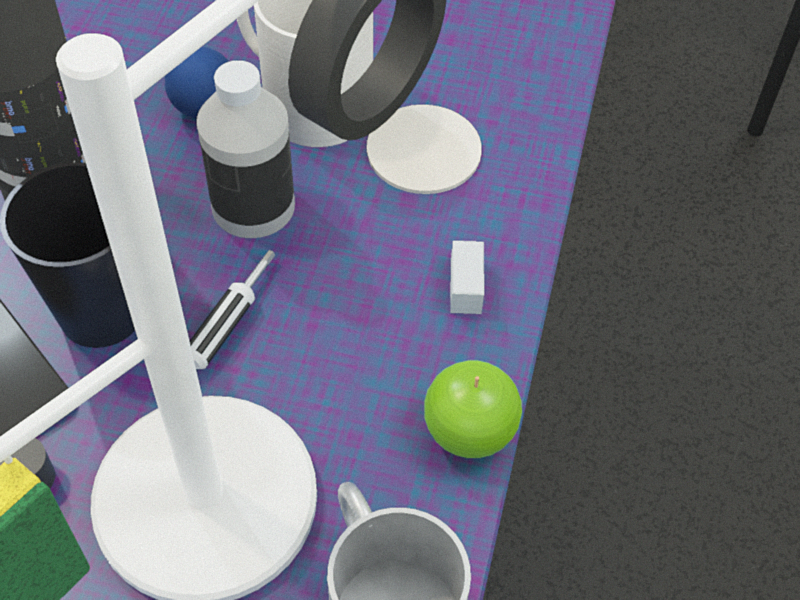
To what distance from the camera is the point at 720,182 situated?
207.0 cm

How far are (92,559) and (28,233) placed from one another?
21.9cm

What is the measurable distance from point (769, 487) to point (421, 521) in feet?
3.861

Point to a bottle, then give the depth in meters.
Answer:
[246,154], 0.823 meters

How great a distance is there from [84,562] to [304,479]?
7.12 inches

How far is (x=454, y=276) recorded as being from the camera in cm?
85.1

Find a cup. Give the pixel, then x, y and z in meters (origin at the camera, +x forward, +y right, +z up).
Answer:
(68,233), at (0.829, -0.230, 0.046)

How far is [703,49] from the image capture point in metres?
2.257

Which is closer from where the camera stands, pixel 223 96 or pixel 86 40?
pixel 86 40

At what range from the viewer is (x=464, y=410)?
0.756m

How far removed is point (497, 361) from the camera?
842mm

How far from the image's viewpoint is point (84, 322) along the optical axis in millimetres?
807

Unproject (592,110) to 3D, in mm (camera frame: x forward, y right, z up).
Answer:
(2161, 348, 342)

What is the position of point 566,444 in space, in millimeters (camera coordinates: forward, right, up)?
(1774, 247, -214)

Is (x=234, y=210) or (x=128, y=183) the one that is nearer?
(x=128, y=183)

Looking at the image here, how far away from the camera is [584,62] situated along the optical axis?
1013 mm

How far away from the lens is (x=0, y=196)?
91.7cm

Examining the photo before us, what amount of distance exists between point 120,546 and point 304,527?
0.375ft

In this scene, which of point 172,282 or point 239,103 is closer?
point 172,282
